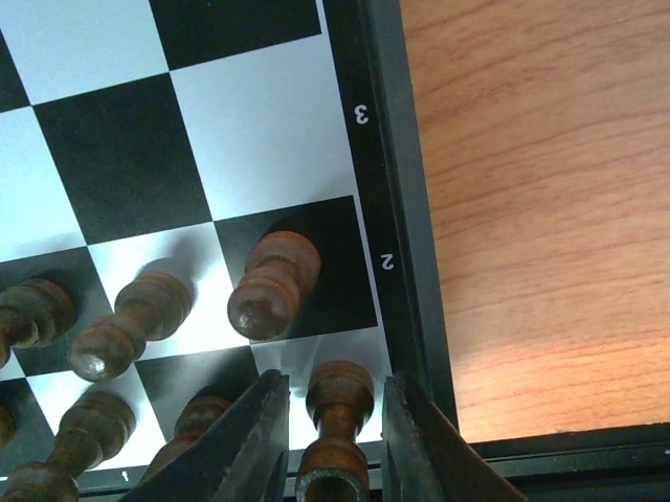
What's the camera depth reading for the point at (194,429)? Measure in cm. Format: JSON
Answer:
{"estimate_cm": 9.7}
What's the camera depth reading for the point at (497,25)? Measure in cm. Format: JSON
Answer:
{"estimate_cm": 8.9}
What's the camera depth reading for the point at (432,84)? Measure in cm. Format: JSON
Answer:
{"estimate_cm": 9.4}
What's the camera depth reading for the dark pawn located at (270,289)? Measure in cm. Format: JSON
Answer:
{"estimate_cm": 6.9}
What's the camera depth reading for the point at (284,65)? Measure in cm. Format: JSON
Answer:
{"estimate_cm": 8.0}
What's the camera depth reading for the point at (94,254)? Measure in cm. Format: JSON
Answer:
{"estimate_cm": 9.5}
